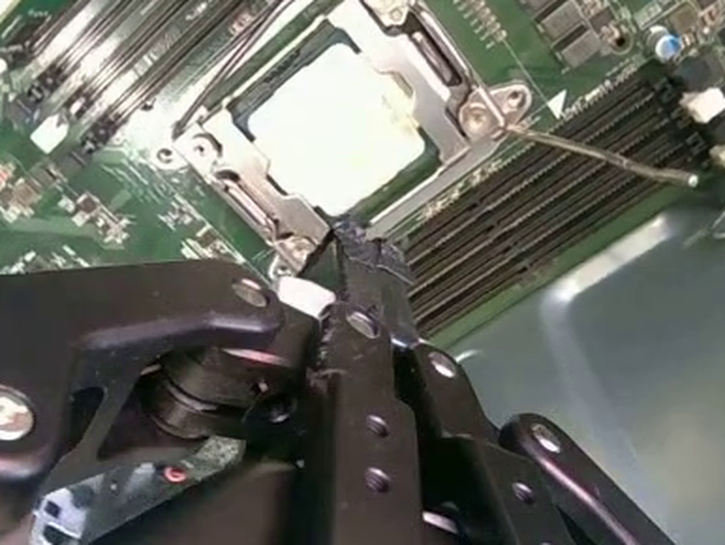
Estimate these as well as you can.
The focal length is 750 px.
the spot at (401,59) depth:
21.6 cm.
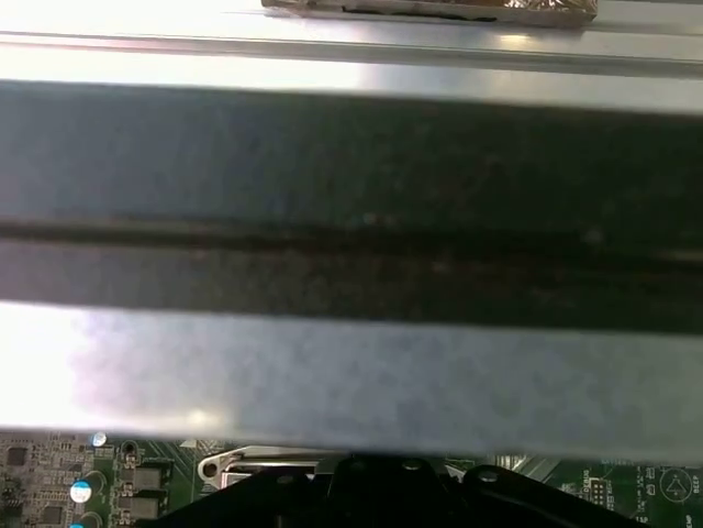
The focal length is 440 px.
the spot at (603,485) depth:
16.5 cm.
